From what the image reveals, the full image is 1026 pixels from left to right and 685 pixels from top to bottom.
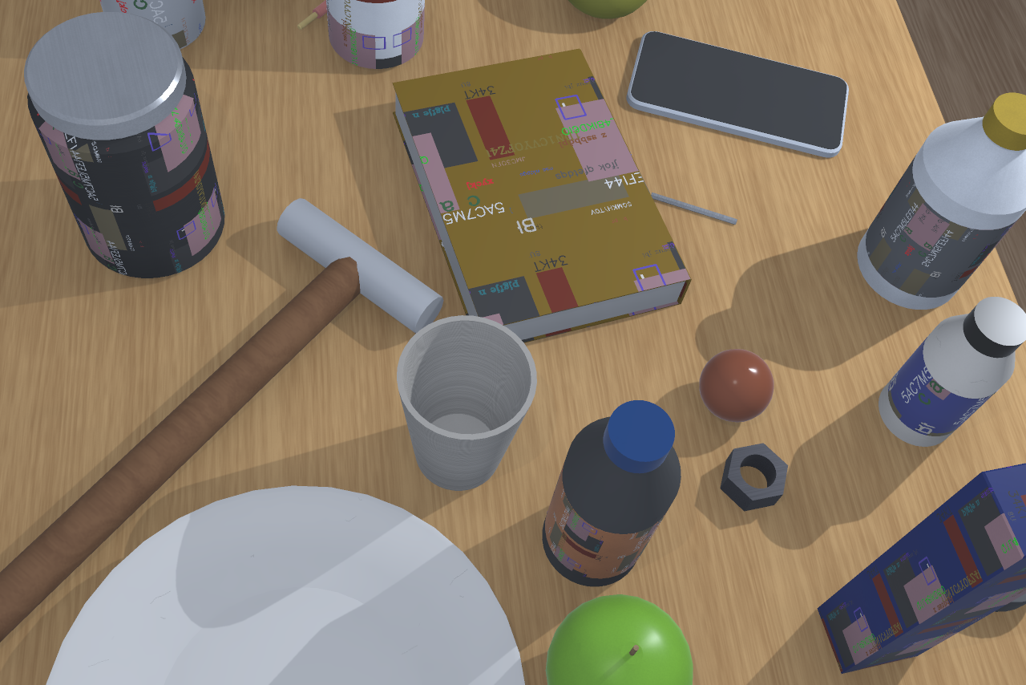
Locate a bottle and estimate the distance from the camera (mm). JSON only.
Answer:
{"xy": [949, 208], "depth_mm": 615}

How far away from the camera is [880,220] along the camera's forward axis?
2.228 ft

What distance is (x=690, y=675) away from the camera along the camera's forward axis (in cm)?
51.8

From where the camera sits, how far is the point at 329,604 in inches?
22.19

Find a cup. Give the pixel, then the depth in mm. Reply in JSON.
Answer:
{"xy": [464, 397], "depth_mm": 611}

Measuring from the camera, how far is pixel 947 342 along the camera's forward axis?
23.02 inches

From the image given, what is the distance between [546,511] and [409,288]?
15.3 centimetres

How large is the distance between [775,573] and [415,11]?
0.425m

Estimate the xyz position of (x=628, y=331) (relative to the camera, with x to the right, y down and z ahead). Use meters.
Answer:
(0.072, -0.007, 0.668)

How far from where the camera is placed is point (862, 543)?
2.011 ft

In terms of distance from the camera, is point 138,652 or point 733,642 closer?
point 138,652

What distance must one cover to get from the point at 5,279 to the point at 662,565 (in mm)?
420

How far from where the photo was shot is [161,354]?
630mm

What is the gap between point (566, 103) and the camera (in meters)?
0.716

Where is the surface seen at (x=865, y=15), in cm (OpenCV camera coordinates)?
(27.0, -25.0, 82.8)

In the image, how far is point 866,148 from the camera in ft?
2.497

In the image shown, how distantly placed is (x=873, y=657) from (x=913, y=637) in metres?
0.035

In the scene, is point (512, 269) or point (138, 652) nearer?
point (138, 652)

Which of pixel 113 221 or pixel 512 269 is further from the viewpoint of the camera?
pixel 512 269
